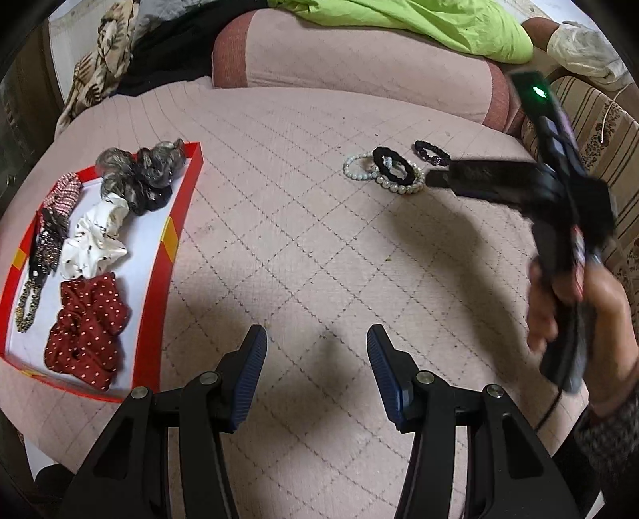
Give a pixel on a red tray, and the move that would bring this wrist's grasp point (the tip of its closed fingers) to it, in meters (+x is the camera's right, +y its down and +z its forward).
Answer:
(170, 236), offset (-0.115, -0.059, 0.035)

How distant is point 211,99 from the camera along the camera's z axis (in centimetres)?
37.0

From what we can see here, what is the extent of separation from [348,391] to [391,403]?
77 millimetres

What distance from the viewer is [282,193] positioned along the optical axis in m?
0.233

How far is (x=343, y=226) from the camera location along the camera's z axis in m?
0.218

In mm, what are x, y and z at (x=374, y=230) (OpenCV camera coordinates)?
(51, -34, 220)

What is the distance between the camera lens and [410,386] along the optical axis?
72mm

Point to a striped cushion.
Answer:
(599,132)

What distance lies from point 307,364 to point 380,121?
0.379m

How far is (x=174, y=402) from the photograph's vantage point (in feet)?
0.211

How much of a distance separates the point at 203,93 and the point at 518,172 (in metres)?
0.575

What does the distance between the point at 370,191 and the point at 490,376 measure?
0.702ft

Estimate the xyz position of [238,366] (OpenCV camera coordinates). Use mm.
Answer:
(-30, 37, 84)

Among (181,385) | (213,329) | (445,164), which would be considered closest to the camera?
(181,385)

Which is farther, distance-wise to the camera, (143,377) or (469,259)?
(469,259)

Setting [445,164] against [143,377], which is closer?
[143,377]

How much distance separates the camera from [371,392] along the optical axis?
0.142 m

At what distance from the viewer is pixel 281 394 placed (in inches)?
5.38

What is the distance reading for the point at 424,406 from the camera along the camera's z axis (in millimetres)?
65
